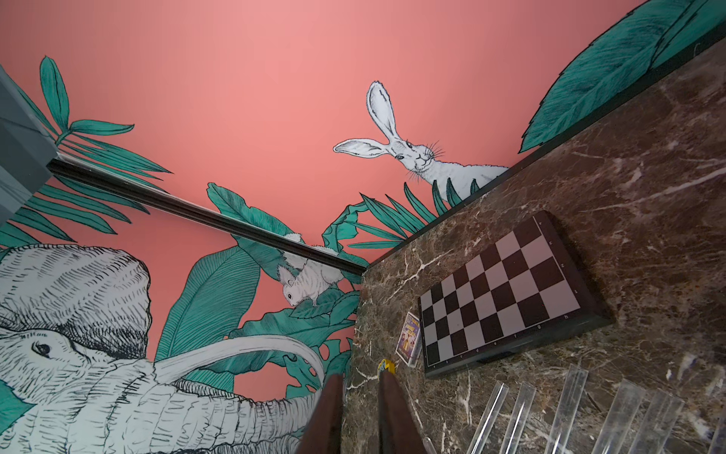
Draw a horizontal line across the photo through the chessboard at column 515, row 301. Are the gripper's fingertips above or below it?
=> The gripper's fingertips appear below the chessboard at column 515, row 301 in the photo.
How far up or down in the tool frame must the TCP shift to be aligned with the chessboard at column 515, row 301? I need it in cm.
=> For the arm to point straight at the chessboard at column 515, row 301, its up/down shift in the tool frame is 13.9 cm down.
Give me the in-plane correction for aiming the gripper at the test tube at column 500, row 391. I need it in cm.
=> Adjust 19.1 cm to the right and 24.8 cm down.
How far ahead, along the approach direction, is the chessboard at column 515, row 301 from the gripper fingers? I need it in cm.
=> Around 20.5 cm forward.
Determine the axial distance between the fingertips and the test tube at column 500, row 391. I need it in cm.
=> About 16.0 cm.
